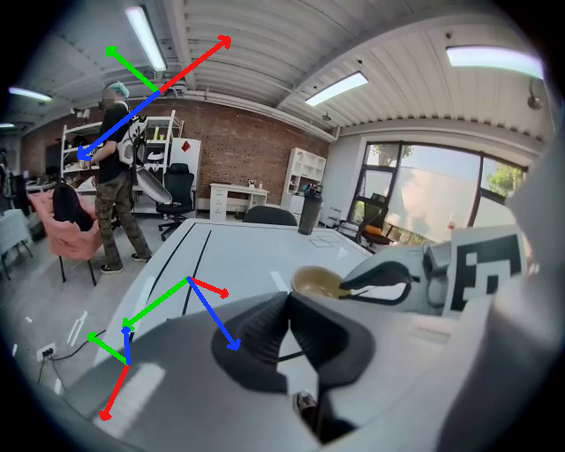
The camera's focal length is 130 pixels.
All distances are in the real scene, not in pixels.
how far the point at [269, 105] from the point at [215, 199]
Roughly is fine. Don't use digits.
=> two hundred sixty-four centimetres
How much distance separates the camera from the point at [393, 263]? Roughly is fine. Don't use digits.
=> thirteen centimetres
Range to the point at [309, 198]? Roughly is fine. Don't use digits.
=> fifty-eight centimetres
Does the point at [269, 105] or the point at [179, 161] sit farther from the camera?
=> the point at [269, 105]
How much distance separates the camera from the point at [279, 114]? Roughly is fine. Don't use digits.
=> two hundred forty-two centimetres
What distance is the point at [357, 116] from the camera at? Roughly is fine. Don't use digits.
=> two hundred twenty-eight centimetres
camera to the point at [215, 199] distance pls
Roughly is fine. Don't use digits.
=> two hundred forty-two centimetres
